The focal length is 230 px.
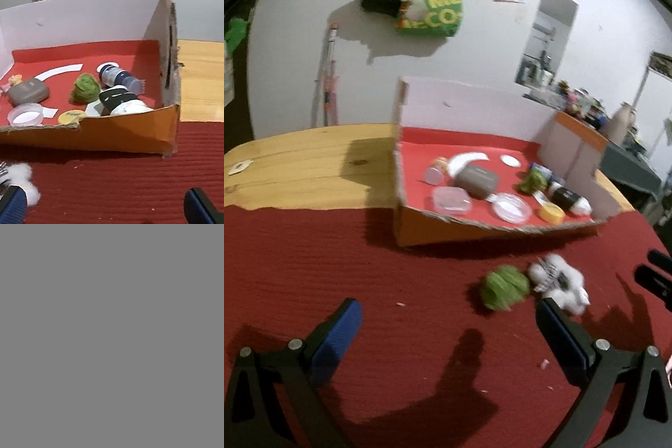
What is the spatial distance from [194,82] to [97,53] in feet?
0.515

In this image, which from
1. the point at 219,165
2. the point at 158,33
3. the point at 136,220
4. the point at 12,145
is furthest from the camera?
the point at 158,33

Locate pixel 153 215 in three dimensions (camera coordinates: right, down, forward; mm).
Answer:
(31, 75, 156)

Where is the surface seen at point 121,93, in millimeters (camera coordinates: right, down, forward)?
(9, -19, 236)

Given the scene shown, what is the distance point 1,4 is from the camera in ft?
4.400

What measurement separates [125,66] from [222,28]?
1.161 metres

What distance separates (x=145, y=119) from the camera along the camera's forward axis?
164mm

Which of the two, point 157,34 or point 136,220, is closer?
point 136,220

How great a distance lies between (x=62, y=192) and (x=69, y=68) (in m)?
0.222

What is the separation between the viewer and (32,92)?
0.897 feet

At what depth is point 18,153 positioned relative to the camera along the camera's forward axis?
0.219 meters

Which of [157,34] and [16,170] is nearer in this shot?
[16,170]

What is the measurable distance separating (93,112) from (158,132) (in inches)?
3.89

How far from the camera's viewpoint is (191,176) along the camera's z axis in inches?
7.07

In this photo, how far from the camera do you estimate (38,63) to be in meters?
0.382

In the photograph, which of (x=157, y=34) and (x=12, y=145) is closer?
(x=12, y=145)

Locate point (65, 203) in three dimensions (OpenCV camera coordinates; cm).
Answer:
(-3.6, 7.2, 17.0)

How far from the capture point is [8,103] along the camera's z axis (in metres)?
0.292

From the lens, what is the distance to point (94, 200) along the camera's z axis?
170 millimetres

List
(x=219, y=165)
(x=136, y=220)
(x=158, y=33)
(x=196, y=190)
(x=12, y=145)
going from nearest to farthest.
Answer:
(x=196, y=190) < (x=136, y=220) < (x=219, y=165) < (x=12, y=145) < (x=158, y=33)

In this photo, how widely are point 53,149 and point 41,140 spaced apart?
3.5 centimetres

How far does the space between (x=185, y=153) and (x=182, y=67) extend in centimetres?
18.1

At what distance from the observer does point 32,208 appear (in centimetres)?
16.7
